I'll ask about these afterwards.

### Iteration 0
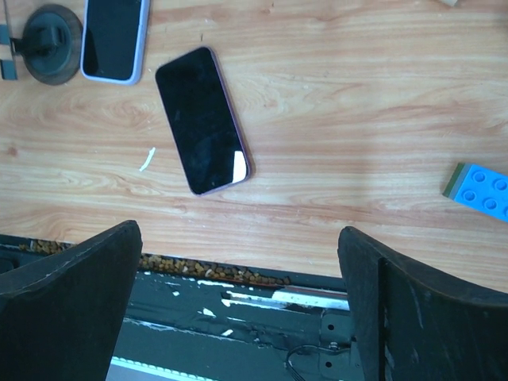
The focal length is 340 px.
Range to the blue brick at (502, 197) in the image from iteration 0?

I'd estimate 0.258 m.

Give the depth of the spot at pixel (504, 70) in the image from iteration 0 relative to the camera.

The spot at pixel (504, 70) in the image from iteration 0 sits about 0.282 m away.


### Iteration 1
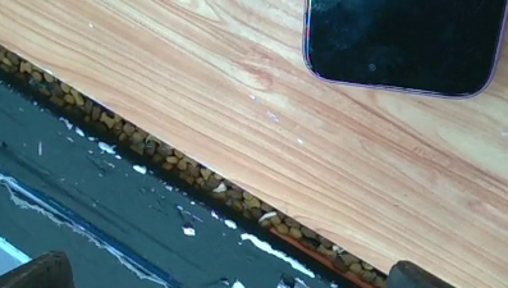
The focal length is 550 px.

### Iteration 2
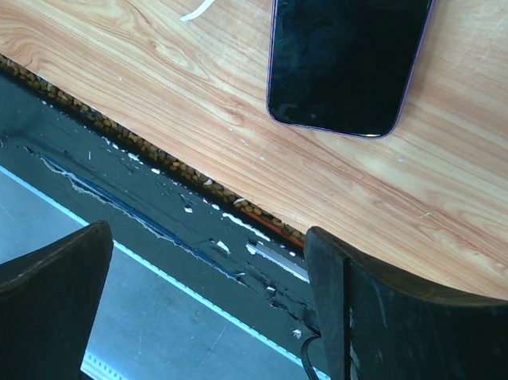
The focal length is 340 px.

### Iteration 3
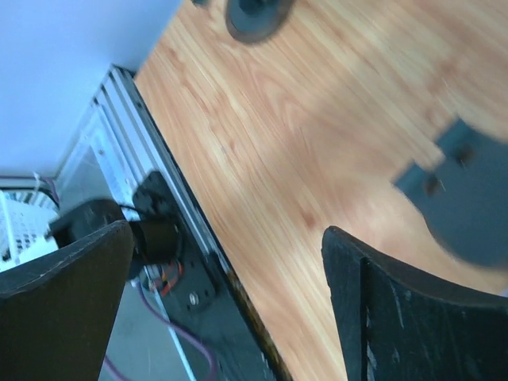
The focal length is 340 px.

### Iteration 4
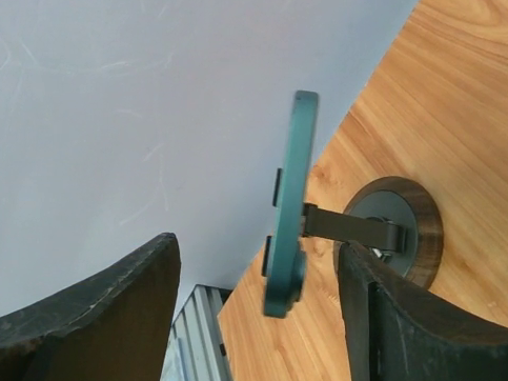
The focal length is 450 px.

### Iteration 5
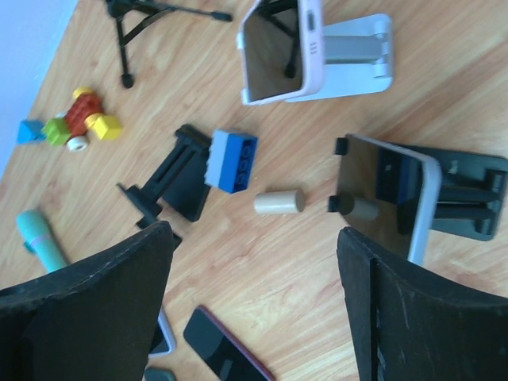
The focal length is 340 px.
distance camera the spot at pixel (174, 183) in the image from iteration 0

It's about 0.382 m away.

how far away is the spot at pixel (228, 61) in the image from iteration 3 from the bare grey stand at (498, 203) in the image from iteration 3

0.312 m

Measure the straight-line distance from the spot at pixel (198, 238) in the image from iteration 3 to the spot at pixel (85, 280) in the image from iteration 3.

About 0.334 m.

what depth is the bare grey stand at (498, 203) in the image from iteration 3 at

0.206 m from the camera.

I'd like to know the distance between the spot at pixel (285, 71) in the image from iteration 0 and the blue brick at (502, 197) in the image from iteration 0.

roughly 0.213 m

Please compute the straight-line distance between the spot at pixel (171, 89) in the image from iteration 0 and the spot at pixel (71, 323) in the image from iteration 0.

Roughly 0.307 m in a straight line.

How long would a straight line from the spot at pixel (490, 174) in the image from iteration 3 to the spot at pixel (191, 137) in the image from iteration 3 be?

About 0.329 m, straight-line.

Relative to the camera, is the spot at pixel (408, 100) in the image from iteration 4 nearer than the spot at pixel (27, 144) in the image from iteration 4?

Yes

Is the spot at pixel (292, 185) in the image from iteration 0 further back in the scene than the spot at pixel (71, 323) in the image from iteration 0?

Yes

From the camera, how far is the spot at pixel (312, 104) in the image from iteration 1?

Estimated at 0.239 m.

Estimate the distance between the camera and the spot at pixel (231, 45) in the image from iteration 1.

The camera is 0.246 m from the spot at pixel (231, 45) in the image from iteration 1.

